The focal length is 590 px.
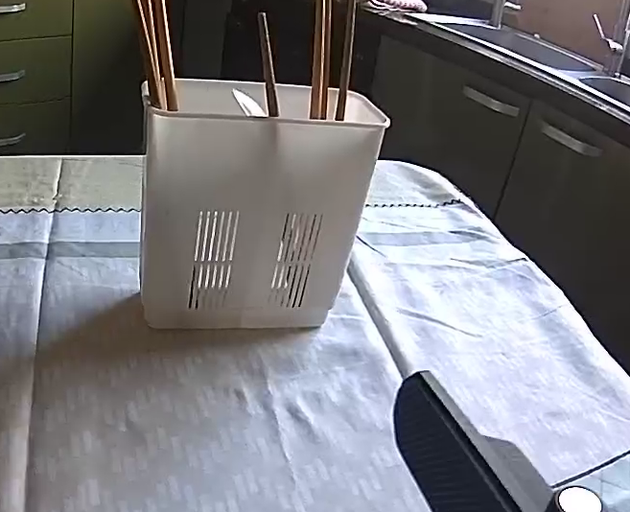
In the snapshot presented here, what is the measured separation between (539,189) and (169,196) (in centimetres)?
89.9

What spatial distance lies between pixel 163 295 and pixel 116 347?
0.05 metres

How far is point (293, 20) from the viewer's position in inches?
57.79

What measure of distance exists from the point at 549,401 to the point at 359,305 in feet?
0.56

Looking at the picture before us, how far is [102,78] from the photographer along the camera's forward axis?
5.968ft

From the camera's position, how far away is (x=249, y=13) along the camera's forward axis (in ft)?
5.25

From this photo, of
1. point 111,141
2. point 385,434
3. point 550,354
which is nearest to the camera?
point 385,434

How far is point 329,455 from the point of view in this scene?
337 millimetres

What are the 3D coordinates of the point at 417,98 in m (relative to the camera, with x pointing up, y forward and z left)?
(0.332, 1.243, -0.234)

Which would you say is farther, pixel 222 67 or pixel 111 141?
pixel 111 141

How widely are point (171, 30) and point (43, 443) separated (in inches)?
72.86

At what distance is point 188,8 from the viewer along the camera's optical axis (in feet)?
6.03

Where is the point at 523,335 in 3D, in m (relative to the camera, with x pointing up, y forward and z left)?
(-0.067, 0.481, -0.181)

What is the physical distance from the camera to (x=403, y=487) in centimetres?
32.8

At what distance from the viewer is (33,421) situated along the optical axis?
0.988ft

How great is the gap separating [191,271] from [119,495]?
0.15 m

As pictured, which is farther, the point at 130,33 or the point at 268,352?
the point at 130,33

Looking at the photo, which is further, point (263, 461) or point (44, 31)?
point (44, 31)

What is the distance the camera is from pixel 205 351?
0.39 meters

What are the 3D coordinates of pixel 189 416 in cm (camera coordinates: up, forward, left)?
(-9.6, 33.8, 7.1)

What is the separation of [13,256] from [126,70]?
63.77 inches

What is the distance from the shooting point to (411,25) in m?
1.20

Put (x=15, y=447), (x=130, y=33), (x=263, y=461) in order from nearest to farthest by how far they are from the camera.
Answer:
(x=15, y=447) < (x=263, y=461) < (x=130, y=33)
